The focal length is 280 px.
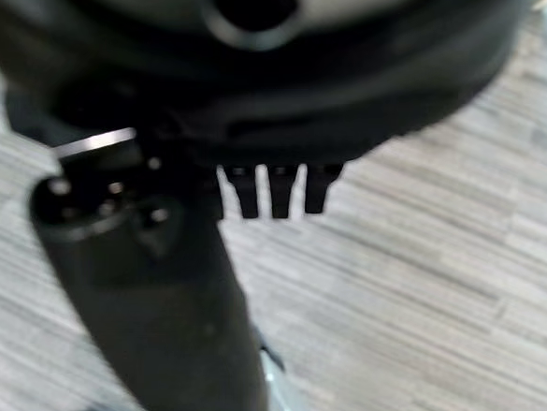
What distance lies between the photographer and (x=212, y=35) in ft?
0.132

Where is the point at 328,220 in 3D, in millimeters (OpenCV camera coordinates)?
(123, 33, 631)

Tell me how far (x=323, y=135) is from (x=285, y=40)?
0.018 m

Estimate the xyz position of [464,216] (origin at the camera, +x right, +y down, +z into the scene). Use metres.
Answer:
(0.431, 0.025, 0.637)

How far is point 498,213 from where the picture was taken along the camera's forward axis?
640 millimetres

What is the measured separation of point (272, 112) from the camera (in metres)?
0.049

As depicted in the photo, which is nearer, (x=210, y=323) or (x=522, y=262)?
(x=210, y=323)

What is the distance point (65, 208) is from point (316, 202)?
0.338 ft

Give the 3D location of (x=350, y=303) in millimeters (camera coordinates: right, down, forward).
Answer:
(161, 206, 588)

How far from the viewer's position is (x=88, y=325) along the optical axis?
0.059 metres

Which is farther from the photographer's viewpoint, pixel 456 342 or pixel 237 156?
pixel 456 342

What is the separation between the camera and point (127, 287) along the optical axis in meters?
0.056

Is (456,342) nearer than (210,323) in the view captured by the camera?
No

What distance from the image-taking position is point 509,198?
2.127 feet

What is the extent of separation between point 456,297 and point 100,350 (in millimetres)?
700

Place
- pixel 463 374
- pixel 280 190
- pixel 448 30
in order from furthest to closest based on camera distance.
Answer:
pixel 463 374 → pixel 280 190 → pixel 448 30

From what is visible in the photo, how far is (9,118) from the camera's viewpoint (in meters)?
0.051

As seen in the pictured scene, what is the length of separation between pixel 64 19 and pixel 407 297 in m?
0.672

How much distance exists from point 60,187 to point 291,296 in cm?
57.5

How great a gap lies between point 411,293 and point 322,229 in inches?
9.14

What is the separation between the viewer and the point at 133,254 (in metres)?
0.054

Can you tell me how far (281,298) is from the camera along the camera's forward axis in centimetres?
58.9

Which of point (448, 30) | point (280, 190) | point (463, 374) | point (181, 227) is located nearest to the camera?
point (448, 30)
